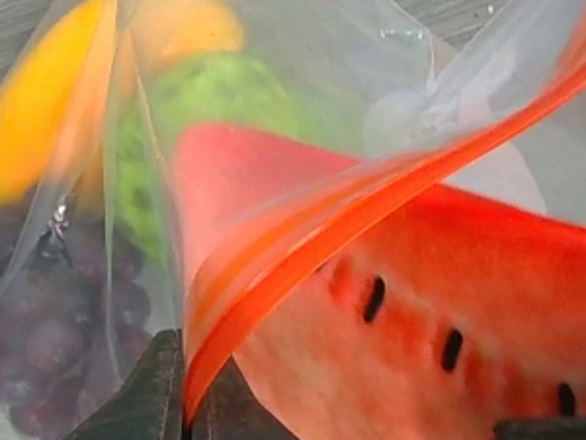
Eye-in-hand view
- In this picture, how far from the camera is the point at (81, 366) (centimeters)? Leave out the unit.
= 30.6
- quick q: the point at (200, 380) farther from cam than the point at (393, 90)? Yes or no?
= No.
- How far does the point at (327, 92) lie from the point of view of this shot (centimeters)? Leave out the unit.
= 36.7
